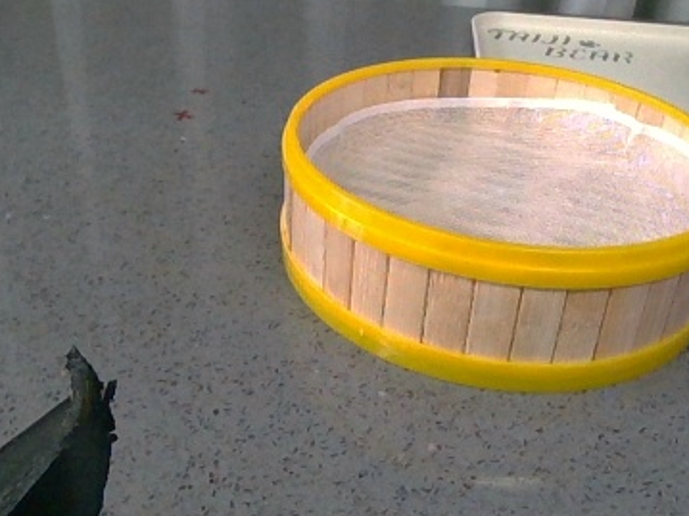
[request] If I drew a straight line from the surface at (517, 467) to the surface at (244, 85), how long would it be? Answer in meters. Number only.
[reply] 0.403
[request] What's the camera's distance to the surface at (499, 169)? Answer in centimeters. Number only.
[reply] 41.9
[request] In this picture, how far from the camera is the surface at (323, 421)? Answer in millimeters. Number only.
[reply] 294
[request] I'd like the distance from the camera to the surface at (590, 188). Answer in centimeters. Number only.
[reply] 40.5
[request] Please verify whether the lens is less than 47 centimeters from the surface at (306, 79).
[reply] nope
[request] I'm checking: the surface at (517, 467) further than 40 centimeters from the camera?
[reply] nope
